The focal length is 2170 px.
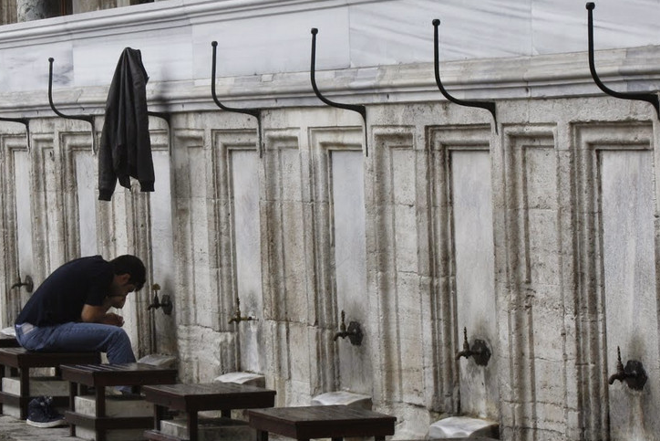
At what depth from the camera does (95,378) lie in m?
12.6

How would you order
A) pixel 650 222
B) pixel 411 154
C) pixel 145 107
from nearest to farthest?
1. pixel 650 222
2. pixel 411 154
3. pixel 145 107

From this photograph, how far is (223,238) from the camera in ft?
42.0

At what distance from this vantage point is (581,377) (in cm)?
948

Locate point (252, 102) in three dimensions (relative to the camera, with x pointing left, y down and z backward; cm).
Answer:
(43, -66, -1213)

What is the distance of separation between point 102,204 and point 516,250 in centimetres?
494

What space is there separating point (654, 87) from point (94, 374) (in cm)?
491

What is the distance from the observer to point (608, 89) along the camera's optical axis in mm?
8968

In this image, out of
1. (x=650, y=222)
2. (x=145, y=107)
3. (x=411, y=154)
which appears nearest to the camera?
(x=650, y=222)

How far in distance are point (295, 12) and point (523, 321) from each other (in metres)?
2.67

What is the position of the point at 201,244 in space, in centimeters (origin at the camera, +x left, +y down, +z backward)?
(78, 14, -1311)

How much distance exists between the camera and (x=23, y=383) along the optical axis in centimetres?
1369

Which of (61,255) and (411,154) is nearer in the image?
(411,154)

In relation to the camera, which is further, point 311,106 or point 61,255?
point 61,255

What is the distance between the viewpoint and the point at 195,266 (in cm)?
1323

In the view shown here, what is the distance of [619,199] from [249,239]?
373 centimetres

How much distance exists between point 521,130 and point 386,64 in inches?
49.4

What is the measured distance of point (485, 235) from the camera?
33.7 feet

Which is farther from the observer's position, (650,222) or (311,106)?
(311,106)

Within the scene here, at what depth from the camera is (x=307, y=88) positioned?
37.5 feet

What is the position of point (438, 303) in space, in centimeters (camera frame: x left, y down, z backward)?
(-53, 40, -1058)

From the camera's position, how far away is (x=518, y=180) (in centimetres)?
989

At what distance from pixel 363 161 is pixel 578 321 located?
7.04 ft
